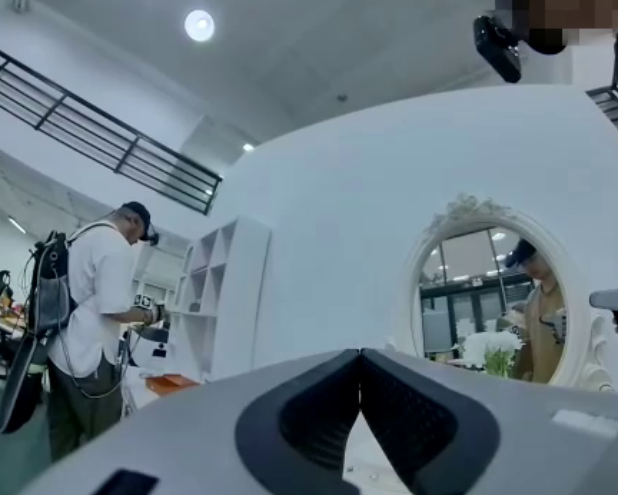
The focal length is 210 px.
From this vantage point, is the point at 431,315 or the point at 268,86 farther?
the point at 268,86

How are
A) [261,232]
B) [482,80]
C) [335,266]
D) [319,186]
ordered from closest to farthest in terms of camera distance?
[335,266]
[319,186]
[261,232]
[482,80]

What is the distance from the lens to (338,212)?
1.117m

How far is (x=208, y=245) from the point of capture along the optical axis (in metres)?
1.824

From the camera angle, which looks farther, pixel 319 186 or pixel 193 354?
pixel 193 354

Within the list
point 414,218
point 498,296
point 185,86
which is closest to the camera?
point 498,296

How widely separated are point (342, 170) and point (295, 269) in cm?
63.6

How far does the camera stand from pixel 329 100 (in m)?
4.205

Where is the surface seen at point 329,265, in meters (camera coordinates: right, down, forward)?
(0.097, 0.086, 1.034)

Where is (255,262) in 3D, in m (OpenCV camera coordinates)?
(-0.350, 0.098, 1.434)

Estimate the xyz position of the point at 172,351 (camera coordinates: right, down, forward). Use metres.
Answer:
(-1.139, 0.829, 1.615)

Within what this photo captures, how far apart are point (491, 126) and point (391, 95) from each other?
4371mm

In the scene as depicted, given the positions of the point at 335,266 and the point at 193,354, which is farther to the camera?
the point at 193,354

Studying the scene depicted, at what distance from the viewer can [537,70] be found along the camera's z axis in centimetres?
184.2

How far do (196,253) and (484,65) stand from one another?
586.8 centimetres

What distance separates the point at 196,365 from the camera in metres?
1.547

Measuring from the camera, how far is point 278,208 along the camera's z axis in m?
1.653

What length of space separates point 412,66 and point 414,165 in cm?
430.3

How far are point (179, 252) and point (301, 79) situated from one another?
13.569 feet

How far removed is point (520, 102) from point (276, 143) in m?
2.249

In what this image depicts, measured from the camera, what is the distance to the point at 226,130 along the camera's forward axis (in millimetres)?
4474

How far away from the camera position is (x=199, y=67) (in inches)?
137.08

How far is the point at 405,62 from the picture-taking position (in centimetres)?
315.7
